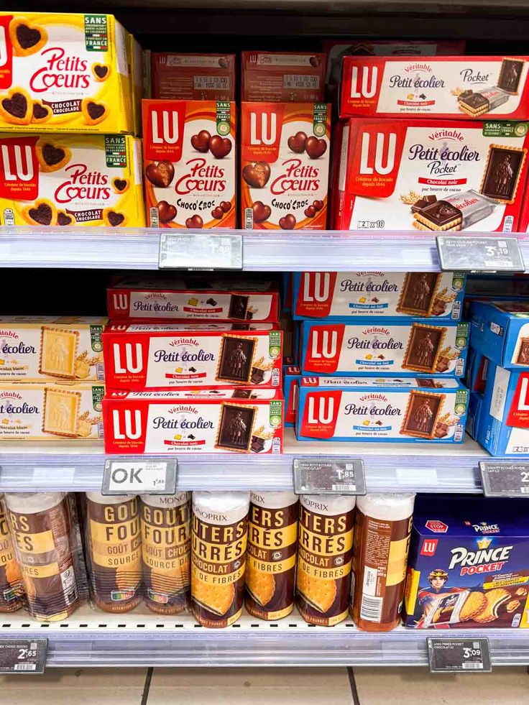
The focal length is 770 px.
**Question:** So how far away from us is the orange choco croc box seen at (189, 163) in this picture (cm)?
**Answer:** Approximately 87 cm.

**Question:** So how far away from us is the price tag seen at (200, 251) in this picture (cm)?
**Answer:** Approximately 78 cm.

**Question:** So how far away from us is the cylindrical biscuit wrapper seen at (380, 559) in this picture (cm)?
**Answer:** Approximately 91 cm.

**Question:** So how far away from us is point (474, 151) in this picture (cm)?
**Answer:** Approximately 86 cm.

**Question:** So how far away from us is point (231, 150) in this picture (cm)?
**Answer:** Approximately 86 cm.

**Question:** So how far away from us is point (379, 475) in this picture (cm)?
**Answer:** Approximately 89 cm.

